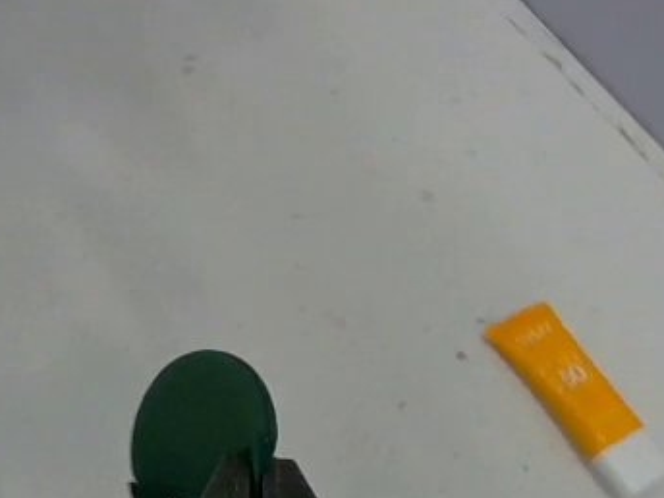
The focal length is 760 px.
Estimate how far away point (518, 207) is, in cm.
46.9
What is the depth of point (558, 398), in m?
0.404
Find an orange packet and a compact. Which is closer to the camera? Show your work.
Orange packet: at (576, 400), depth ≈ 40.2 cm
Compact: at (201, 439), depth ≈ 15.2 cm
Comparison: 15.2 < 40.2
Closer: compact
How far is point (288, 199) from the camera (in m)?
0.462
